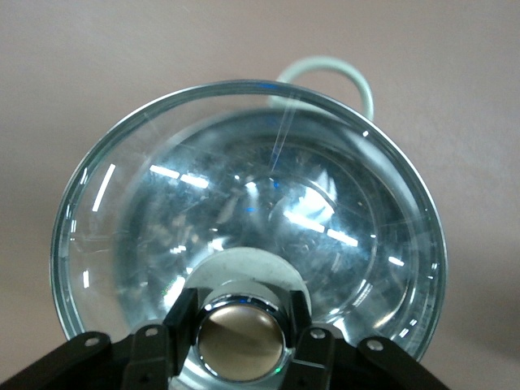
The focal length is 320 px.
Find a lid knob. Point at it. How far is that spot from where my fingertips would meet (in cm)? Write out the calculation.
Where the fingertips would meet: pixel (242, 317), depth ≈ 16.4 cm
Lid knob: pixel (240, 348), depth ≈ 14.2 cm
Ahead = object depth - fingertip depth = 14.2 - 16.4 = -2.2 cm
Right of the fingertips ≈ 0.0 cm
Down from the fingertips ≈ 0.6 cm
Straight-line distance = √(ahead² + right² + down²) = √((-2.2)² + 0.0² + 0.6²) = 2.3 cm
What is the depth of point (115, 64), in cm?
33.1
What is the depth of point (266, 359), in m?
0.143
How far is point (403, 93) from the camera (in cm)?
31.9
